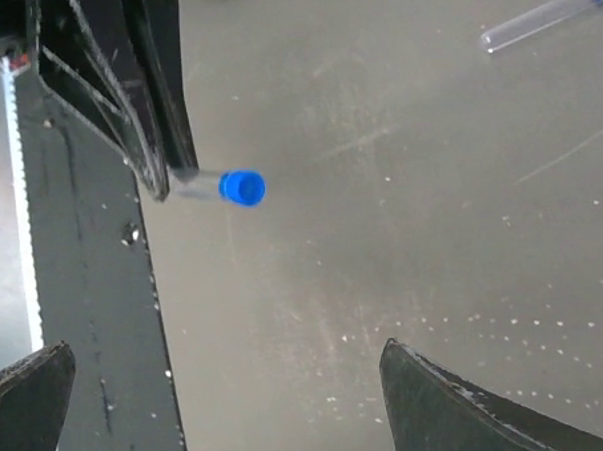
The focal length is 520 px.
1. Give your best guess for how wide the blue cap at (x=244, y=188) is. Answer in a sentence.
I'd estimate 0.7 inches.
2. Checking: how far is the blue cap at (x=244, y=188) from the blue-capped tube at (x=581, y=1)? Tell me briefly.
11.3 inches
3. Farther one, the blue cap at (x=244, y=188) or the blue-capped tube at (x=581, y=1)? Answer in a sentence.
The blue-capped tube is farther.
